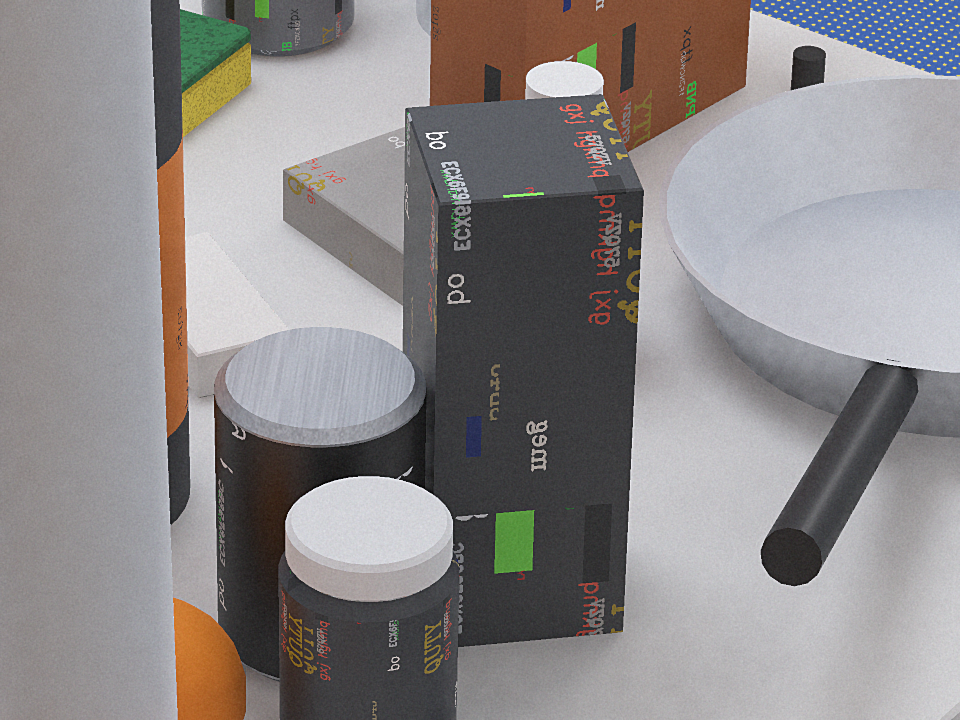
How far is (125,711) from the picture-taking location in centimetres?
110.1

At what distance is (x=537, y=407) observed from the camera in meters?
1.416

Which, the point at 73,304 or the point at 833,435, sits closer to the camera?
the point at 73,304

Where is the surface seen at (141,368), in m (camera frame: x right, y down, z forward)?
(-0.088, 0.002, 1.051)

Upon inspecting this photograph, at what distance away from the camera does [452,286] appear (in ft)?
4.537

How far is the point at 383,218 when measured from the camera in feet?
5.487

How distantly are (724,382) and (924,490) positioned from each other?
10.4 cm

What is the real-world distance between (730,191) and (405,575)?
424mm

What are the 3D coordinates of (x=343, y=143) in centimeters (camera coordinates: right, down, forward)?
(-6.0, -9.5, 177.9)

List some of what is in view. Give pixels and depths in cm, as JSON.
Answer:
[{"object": "cap", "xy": [807, 66], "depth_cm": 181.2}, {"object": "jar", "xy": [368, 604], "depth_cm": 133.2}]

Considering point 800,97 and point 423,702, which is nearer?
point 423,702

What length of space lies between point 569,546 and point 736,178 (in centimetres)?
30.6

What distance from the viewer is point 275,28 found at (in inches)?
72.11

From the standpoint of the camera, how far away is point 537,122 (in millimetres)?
1414

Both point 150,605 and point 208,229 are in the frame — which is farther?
point 208,229

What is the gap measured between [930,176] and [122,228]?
777 mm

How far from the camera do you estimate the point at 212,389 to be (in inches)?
63.09

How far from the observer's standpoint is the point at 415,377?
141.5cm
